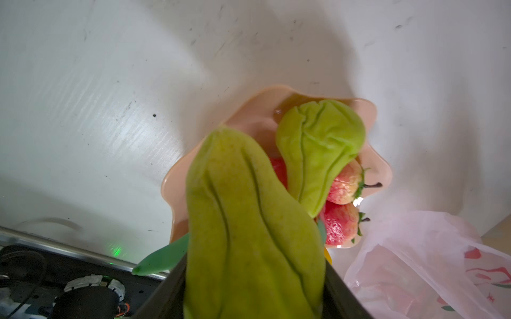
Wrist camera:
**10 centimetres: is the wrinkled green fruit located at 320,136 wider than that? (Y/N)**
N

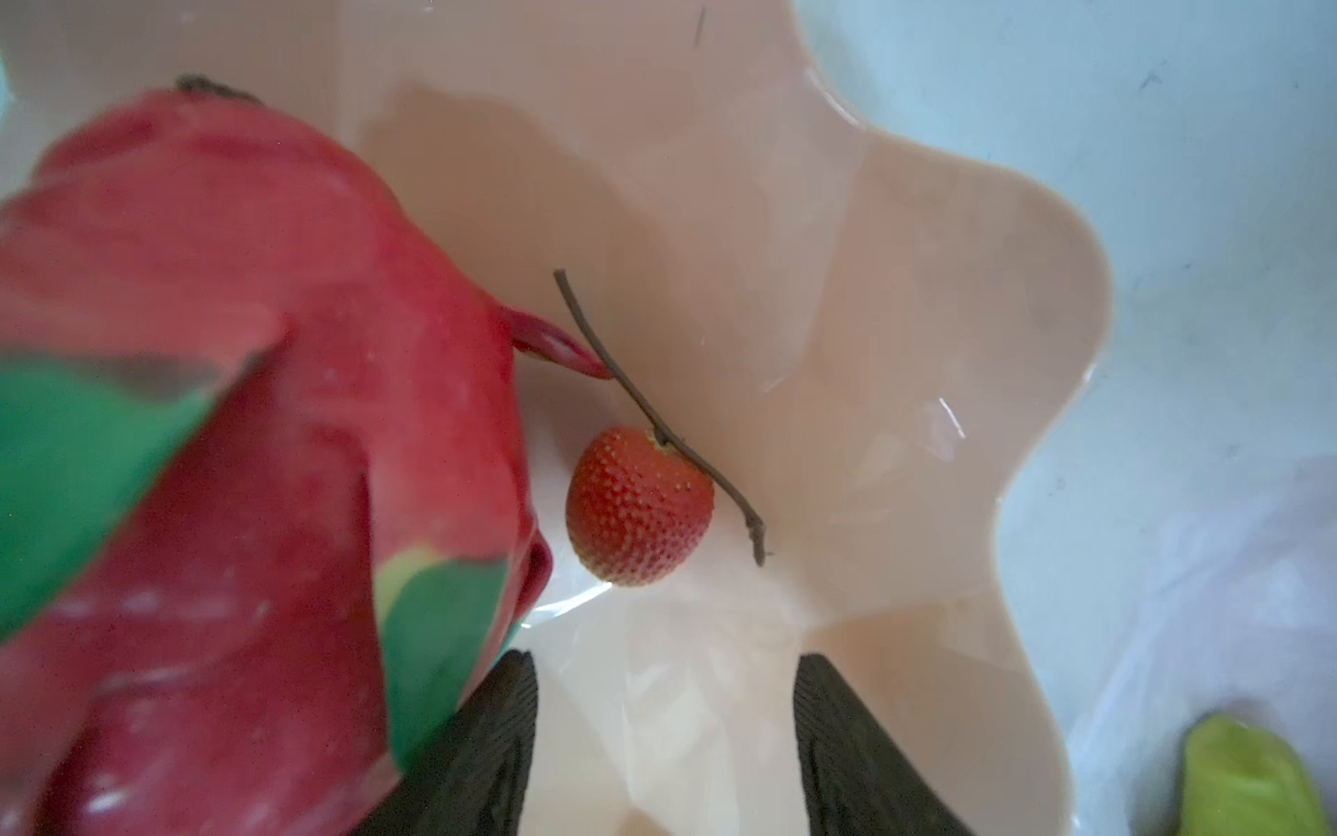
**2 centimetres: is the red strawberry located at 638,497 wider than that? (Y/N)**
Y

